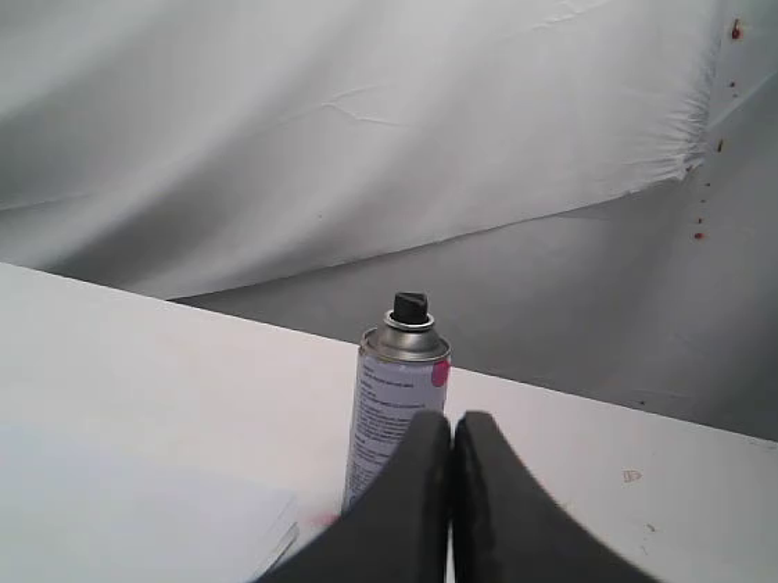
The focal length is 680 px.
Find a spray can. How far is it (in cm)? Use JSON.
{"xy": [393, 404], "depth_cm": 41.9}
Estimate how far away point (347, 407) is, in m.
0.625
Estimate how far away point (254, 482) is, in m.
0.499
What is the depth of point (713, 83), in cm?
88.2
